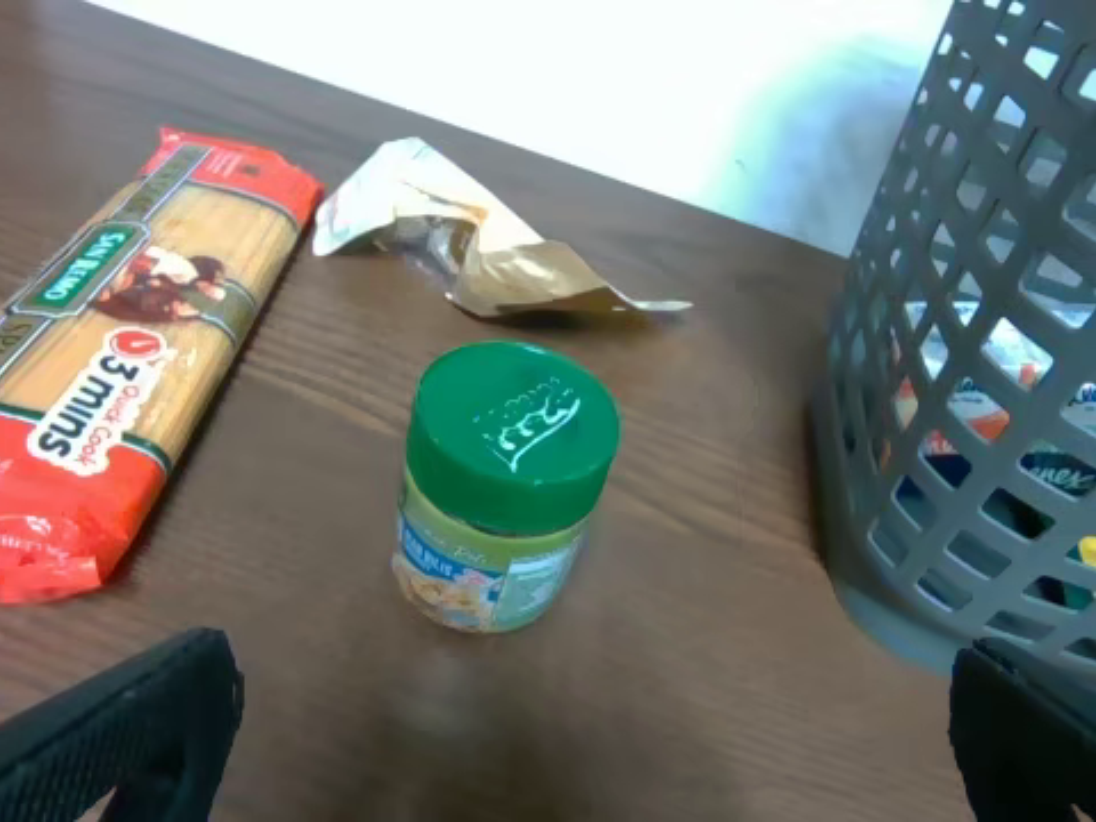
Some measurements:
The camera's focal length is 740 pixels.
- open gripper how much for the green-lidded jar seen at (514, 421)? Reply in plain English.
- Side to side, the width of the green-lidded jar seen at (514, 421) is about 5.8 centimetres.
